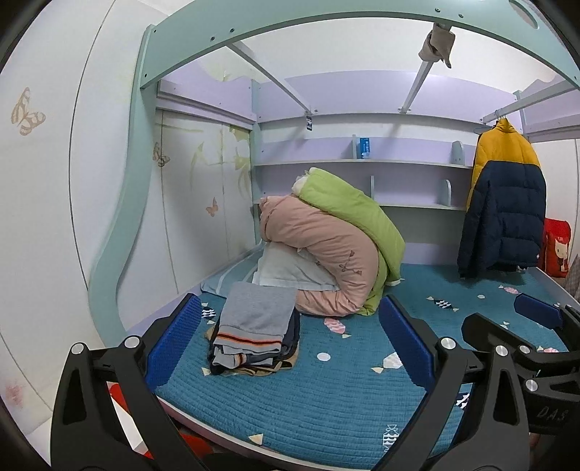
Farther one, point column 459, row 202 or point column 205, row 399?
Point column 459, row 202.

Depth to point column 343, row 257, please.
Approx. 79 cm.

What distance separates point column 131, row 266 from the camera?
Approx. 63 cm.

For this image, determine the depth of point column 310, row 298.
Approx. 82 cm.

From this vantage point, how far off is point column 279, row 278?
Approx. 86 cm.

How far away from the viewer does point column 457, row 152 sit?
Approx. 91 cm.

Find the distance between point column 343, row 257 and point column 310, row 298.
Approx. 20 cm.

